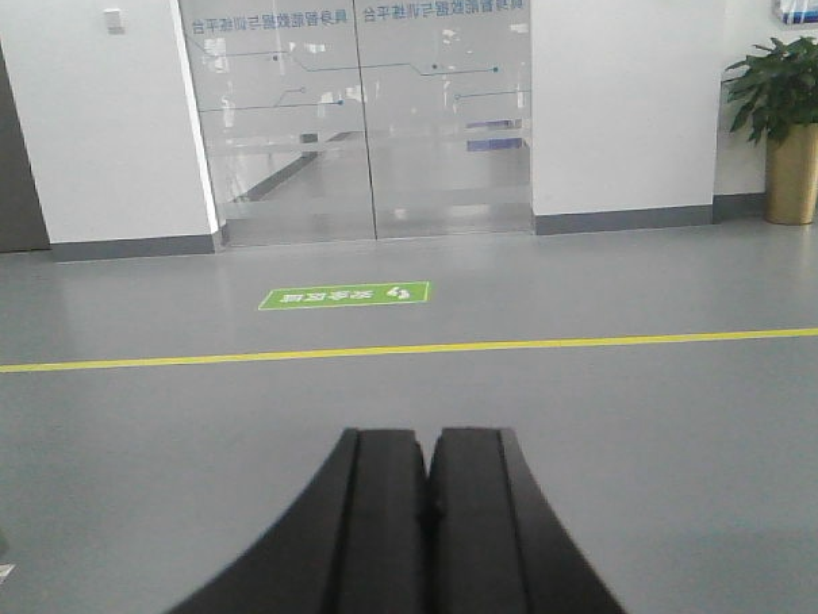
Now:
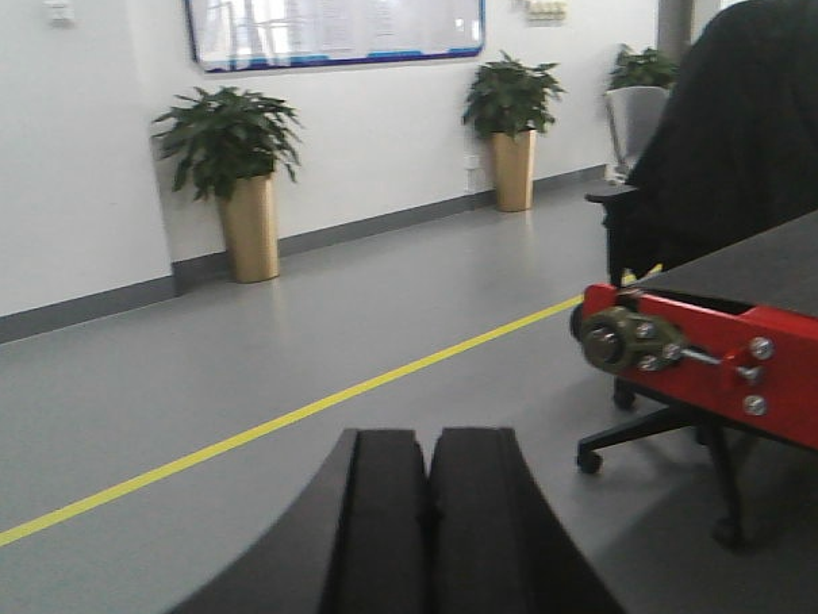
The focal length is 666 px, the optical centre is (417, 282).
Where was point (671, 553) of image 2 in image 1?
out of view
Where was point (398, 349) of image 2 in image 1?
[656, 315]
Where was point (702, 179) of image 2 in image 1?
out of view
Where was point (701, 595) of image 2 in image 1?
out of view
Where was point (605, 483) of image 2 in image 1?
out of view
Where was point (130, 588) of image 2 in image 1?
hidden
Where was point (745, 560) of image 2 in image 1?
out of view
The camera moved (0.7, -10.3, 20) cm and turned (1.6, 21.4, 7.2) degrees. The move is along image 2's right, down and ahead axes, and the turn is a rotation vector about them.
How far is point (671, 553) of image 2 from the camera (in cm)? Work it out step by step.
Same point in image 1: out of view, so can't triangulate
Estimated depth ≈ 138.6 cm
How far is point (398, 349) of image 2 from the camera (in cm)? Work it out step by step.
Same point in image 1: (656, 315)
Lens distortion: small
Without the rotation = (656, 315) rotated by (-1.6, -21.4, -7.2) degrees = (402, 318)
Parallax in y = 318 − 349 = -31 px
Pixels from centre = 318 − 282 = 36 px
Depth = (focal length × move down − pixels from centre × move ahead) ÷ parallax = (666 × (-10.3) − 36 × 20) ÷ (-31) = (-6859.8 − 720) ÷ (-31) = -7579.8 ÷ (-31) = 244.5 cm
